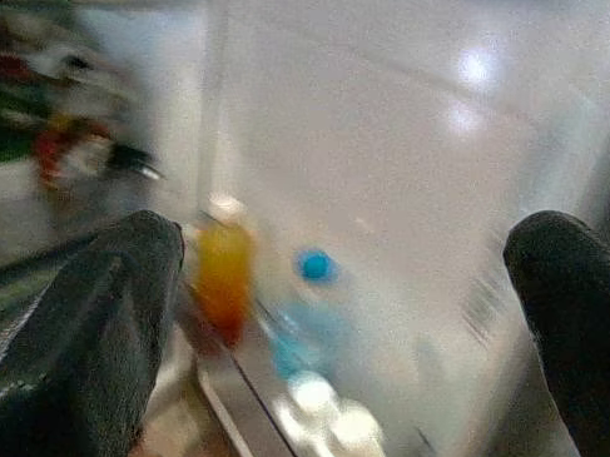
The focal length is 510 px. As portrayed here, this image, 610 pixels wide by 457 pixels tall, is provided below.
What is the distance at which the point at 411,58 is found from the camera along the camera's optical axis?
0.462m

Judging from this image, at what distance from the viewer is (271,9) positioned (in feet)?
1.848

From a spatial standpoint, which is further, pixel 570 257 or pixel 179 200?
pixel 179 200

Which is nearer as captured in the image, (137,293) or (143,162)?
(137,293)

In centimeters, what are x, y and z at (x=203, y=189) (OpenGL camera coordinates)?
(-15.3, 5.8, -75.3)

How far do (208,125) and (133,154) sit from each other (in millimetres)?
166

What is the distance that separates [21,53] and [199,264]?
0.502 meters

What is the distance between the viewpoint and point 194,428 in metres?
0.915

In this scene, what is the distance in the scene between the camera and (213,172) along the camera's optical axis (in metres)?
0.721

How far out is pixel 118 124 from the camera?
2.596ft

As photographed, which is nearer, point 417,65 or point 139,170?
point 417,65

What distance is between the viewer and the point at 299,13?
21.21 inches

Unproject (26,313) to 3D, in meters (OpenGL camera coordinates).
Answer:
(-0.035, -0.011, -0.064)

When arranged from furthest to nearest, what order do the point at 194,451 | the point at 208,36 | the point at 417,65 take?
the point at 194,451 → the point at 208,36 → the point at 417,65

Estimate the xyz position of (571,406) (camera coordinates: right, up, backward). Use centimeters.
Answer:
(4.3, -2.9, -8.2)

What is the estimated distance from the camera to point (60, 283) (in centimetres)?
6.8

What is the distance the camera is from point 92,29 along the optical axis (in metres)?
0.806

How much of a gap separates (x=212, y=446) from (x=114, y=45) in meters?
0.703

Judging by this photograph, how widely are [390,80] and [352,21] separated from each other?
0.073 m

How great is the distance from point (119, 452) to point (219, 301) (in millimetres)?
496

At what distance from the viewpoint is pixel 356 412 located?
44.1 cm

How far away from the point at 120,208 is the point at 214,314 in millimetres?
374

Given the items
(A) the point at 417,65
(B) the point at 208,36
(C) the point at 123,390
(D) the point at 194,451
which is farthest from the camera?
(D) the point at 194,451
